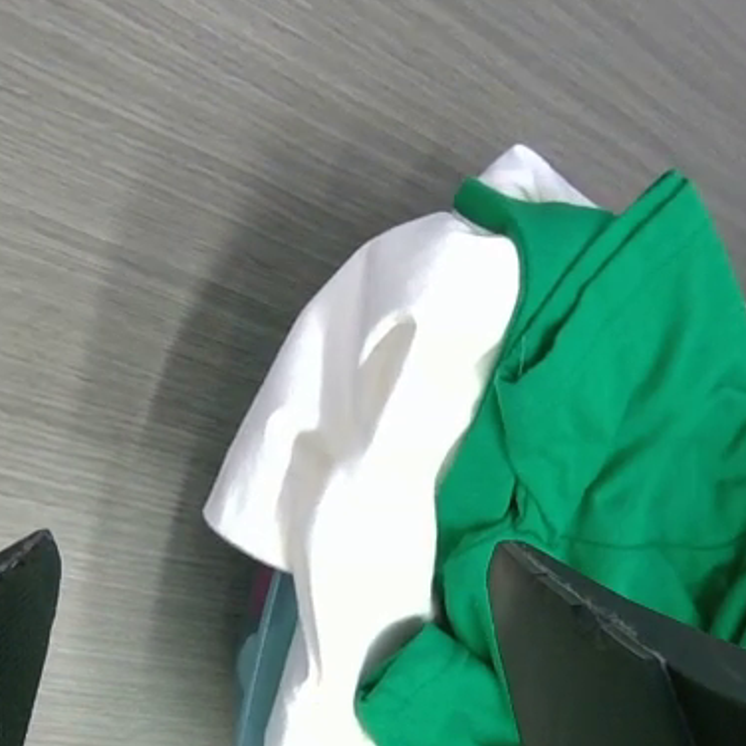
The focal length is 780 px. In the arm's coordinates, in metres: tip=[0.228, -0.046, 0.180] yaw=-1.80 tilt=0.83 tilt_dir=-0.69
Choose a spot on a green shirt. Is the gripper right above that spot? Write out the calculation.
Green shirt: pixel (623, 449)
Where the gripper would land: (92, 439)
Gap right in the picture ~ 0.165 m
Gap up in the picture ~ 0.000 m
Picture right, in the arm's axes = (cos(yaw), sin(yaw)) = (cos(-1.80), sin(-1.80)) = (-0.227, -0.974)
Picture up, in the arm's axes = (-sin(yaw), cos(yaw)) = (0.974, -0.227)
Move = gap right * picture right + gap up * picture up = 0.165 * (-0.227, -0.974) + 0.000 * (0.974, -0.227) = (-0.037, -0.161) m
Target = tip + move = (0.228, -0.046) + (-0.037, -0.161) = (0.191, -0.207) m
Distance to move = sqrt((-0.037)**2 + (-0.161)**2) = 0.165 m
Lined up (within 0.02 m)? 0.165 >= 0.02, so no
